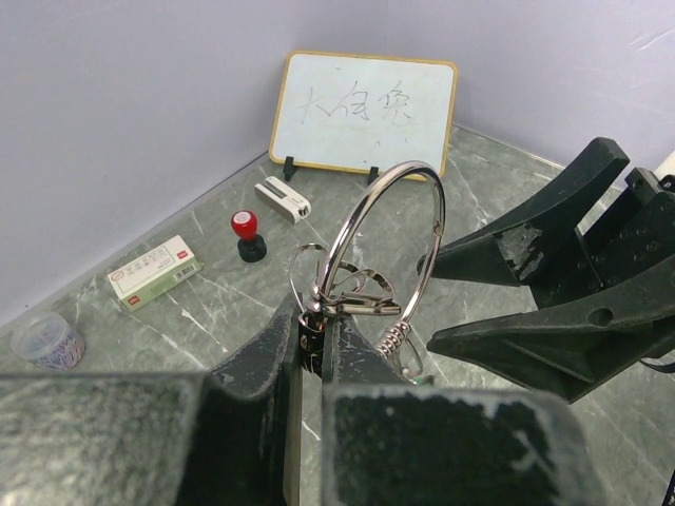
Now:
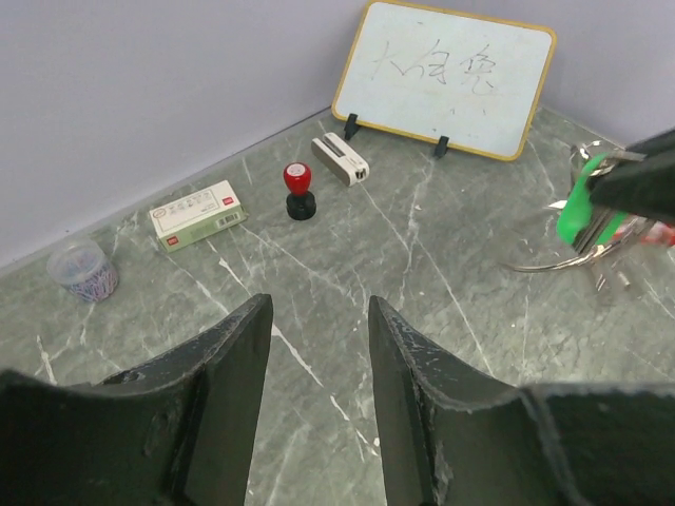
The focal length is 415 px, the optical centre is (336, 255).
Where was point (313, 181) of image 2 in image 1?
[261, 224]
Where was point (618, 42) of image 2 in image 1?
[510, 67]
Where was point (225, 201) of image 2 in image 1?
[179, 255]
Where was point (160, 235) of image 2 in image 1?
[121, 296]
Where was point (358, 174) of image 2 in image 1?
[300, 211]
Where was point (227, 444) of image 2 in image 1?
on the gripper
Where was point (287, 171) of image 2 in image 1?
[234, 219]
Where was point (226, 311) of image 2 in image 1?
[193, 358]
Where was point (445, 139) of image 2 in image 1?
[375, 169]
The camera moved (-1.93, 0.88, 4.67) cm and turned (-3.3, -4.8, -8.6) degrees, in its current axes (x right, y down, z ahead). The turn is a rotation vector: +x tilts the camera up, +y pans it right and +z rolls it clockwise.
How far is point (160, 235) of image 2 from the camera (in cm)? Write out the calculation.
Same point in image 1: (121, 296)
Lens distortion: small
With the camera's turn undone = (121, 296) rotated by (3.3, 4.8, 8.6) degrees = (162, 242)
Shift in y = 242 - 235 = 7 px, too small to triangulate
Depth ≈ 51.4 cm
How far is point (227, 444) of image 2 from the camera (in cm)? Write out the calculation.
Same point in image 1: it moves with the camera, so can't triangulate
Depth ≈ 9.2 cm
